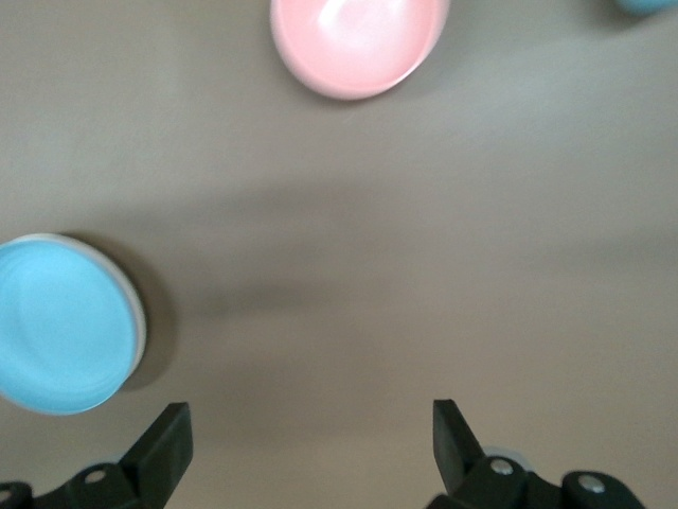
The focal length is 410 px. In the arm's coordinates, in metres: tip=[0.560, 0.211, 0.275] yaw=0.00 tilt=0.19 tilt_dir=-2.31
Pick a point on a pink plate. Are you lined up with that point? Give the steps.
Pink plate: at (346, 48)
Where the gripper would land: (361, 247)
Gap right in the picture ≈ -0.013 m
Gap up in the picture ≈ 0.189 m
Picture right, in the arm's axes = (cos(yaw), sin(yaw)) = (cos(0.00), sin(0.00)) = (1.000, 0.000)
Picture up, in the arm's axes = (-sin(yaw), cos(yaw)) = (0.000, 1.000)
Move = gap right × picture right + gap up × picture up = -0.013 × (1.000, 0.000) + 0.189 × (0.000, 1.000) = (-0.013, 0.189) m
Target = tip + move = (0.560, 0.211) + (-0.013, 0.189) = (0.547, 0.400) m
Length of the move = √((-0.013)² + 0.189²) = 0.189 m
Lined up (within 0.02 m)? 0.189 ≥ 0.02, so no
